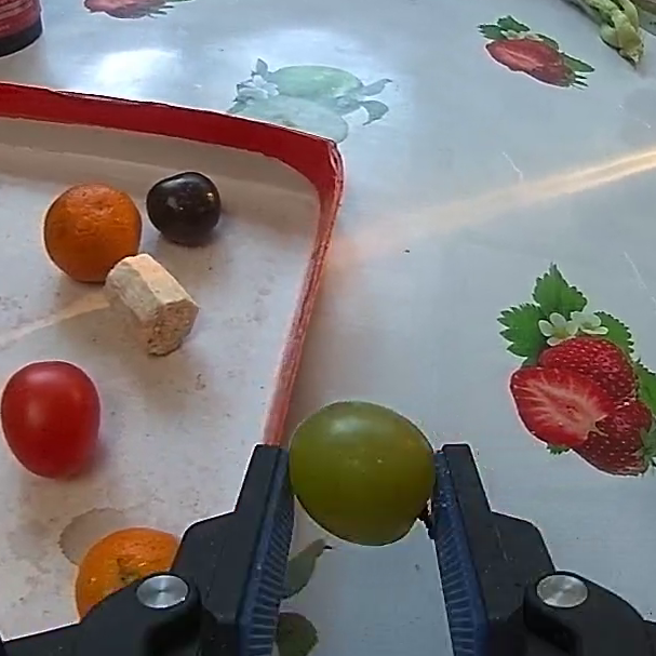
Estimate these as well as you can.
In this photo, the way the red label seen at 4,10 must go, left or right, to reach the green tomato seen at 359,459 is right.
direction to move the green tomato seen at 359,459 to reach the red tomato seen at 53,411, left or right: left
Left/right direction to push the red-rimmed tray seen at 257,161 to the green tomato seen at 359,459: right.
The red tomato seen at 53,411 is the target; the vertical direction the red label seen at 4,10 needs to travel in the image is down.
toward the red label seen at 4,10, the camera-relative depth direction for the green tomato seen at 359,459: farther
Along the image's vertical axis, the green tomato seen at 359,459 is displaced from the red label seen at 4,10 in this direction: down.
